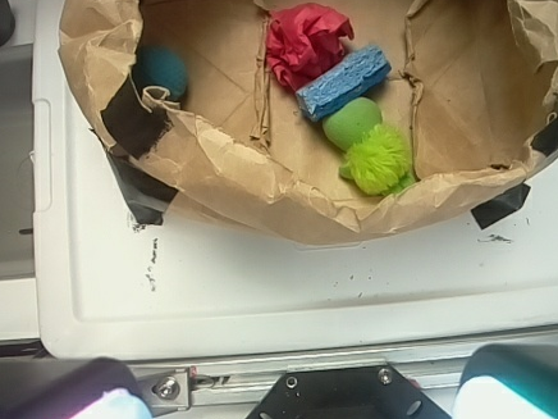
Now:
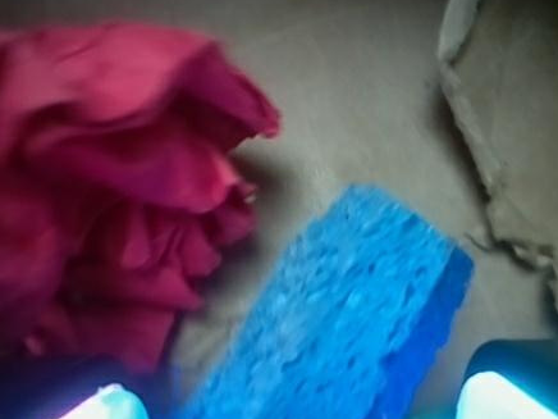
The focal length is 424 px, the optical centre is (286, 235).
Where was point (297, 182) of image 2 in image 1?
[356, 42]
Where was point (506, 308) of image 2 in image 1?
[401, 94]
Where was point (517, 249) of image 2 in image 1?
[410, 78]
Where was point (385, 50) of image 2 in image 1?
[399, 8]
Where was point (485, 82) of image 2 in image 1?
[422, 27]
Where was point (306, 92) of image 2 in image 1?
[368, 14]
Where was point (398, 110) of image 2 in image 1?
[394, 29]
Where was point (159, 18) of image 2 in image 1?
out of view
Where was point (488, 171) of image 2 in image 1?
[410, 53]
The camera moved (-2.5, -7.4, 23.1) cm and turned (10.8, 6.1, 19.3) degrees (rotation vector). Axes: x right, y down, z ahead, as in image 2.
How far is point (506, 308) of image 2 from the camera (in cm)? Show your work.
In image 1: (401, 94)
Lens distortion: small
Corrected for the turn = (401, 94) rotated by (-10.8, -6.1, -19.3) degrees = (314, 158)
Disparity in x = 314 - 506 = -192 px
Pixels from centre = 314 - 286 = 28 px
Depth = (focal length · move right - pixels from centre · move ahead) / disparity = (424 · (-2.5) - 28 · 23.1) / (-192) = (-1060 - 646.8) / (-192) = -1706.8 / (-192) = 8.9 cm
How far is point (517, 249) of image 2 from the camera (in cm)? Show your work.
In image 1: (410, 78)
Lens distortion: small
Corrected for the turn = (410, 78) rotated by (-10.8, -6.1, -19.3) degrees = (316, 143)
Disparity in x = 316 - 517 = -201 px
Pixels from centre = 316 - 286 = 30 px
Depth = (focal length · move right - pixels from centre · move ahead) / disparity = (424 · (-2.5) - 30 · 23.1) / (-201) = (-1060 - 693) / (-201) = -1753 / (-201) = 8.7 cm
